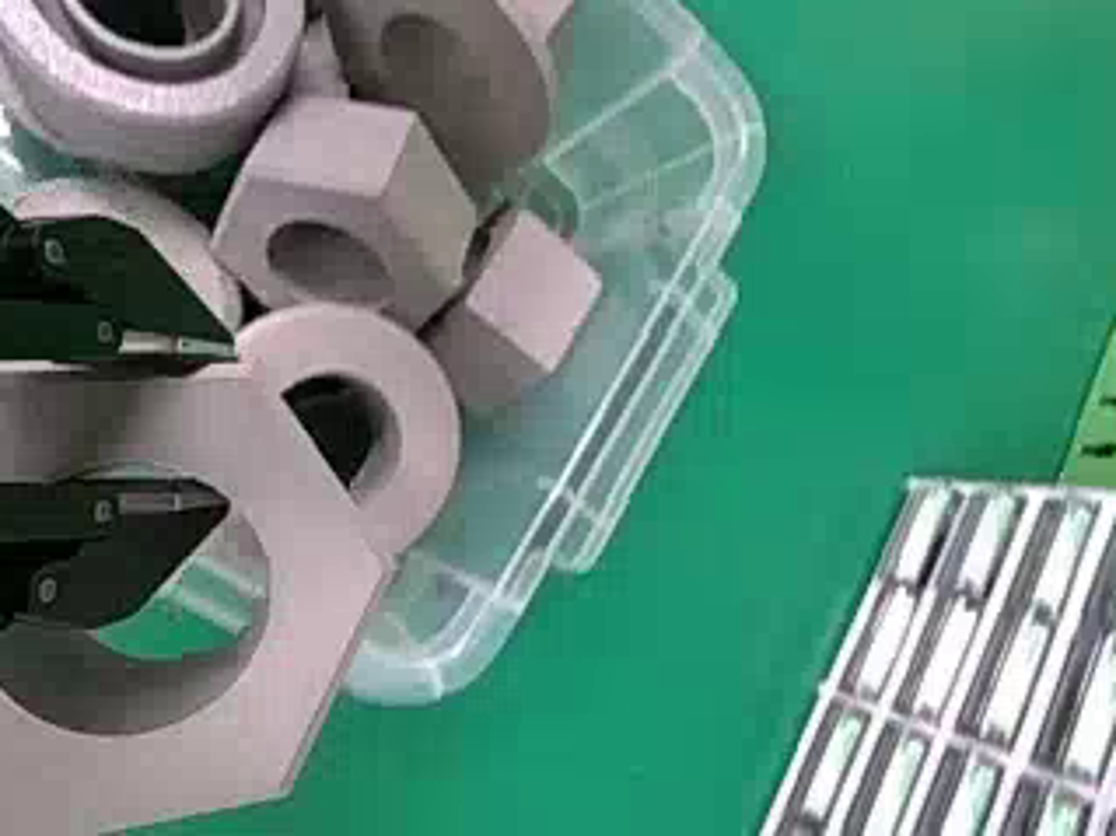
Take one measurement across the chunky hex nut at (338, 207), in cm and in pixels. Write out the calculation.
Real size ≈ 8.9 cm
Endpoints: (231, 191), (470, 227)
Size in the image = √((470 - 231)² + (227 - 191)²) = 242 px
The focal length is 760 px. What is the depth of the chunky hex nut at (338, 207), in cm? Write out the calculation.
Depth = focal length · real size / size in the image = 760 · 8.9 / 242 = 28.0 cm
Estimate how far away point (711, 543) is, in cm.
47.4
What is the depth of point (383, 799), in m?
0.382
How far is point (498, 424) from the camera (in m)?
0.346
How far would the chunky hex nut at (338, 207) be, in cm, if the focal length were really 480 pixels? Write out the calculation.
Depth = focal length · real size / size in the image = 480 · 8.9 / 242 = 17.7 cm
